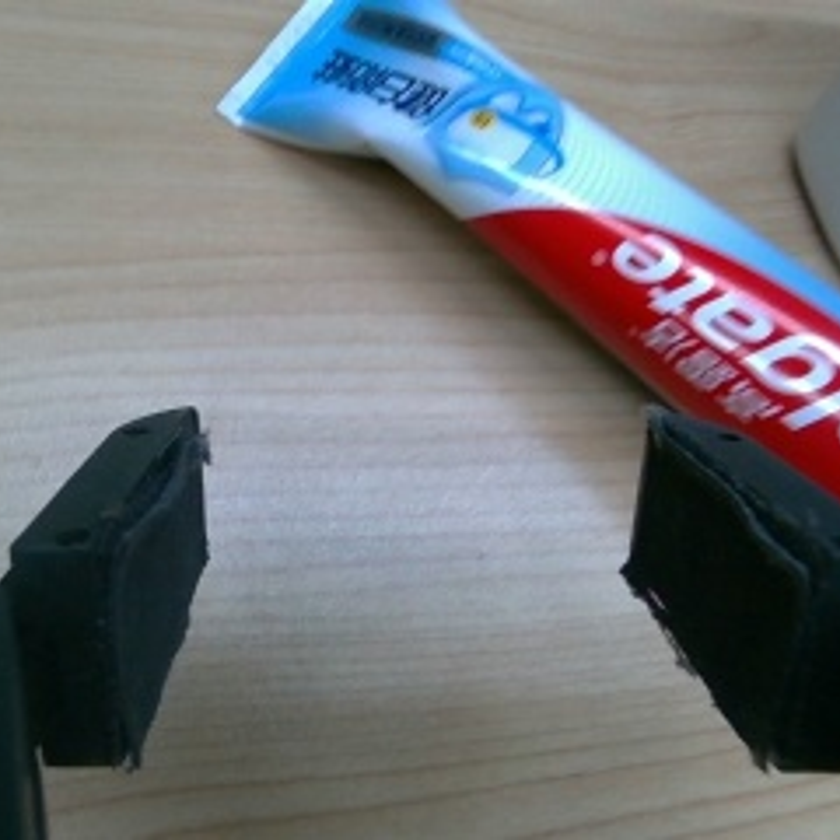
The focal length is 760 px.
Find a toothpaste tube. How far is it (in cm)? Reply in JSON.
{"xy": [379, 78], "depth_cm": 17.2}
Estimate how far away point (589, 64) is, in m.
0.217
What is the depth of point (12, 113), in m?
0.182
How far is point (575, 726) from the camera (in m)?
0.128
